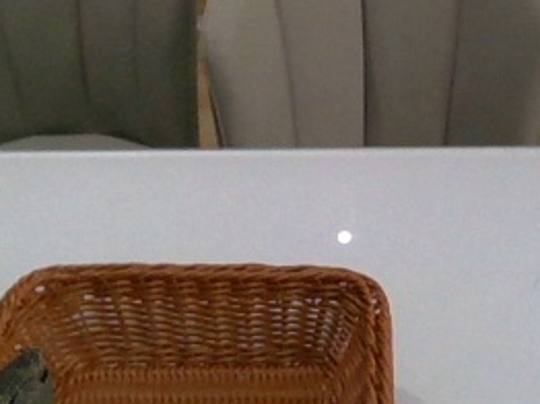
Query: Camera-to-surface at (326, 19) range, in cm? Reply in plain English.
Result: Maybe 110.1 cm.
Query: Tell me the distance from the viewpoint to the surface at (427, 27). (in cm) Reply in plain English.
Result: It's about 109.7 cm away.
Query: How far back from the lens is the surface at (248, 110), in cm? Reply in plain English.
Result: Roughly 105.4 cm from the viewpoint.
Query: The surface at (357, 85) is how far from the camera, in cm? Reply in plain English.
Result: I'd say 115.4 cm.
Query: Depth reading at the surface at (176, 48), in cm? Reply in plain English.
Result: I'd estimate 122.5 cm.
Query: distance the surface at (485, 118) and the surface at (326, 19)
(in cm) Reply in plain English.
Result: They're about 25.9 cm apart.
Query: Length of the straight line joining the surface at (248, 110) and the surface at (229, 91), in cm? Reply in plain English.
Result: Estimated: 3.9 cm.
